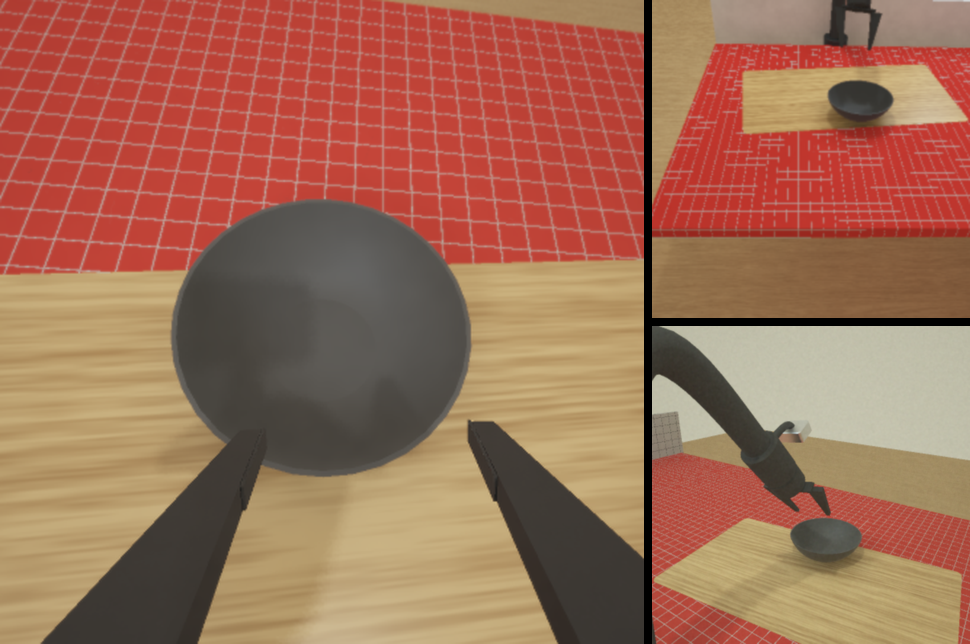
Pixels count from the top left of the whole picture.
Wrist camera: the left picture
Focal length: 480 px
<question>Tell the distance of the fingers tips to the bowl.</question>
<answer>0.173 meters</answer>
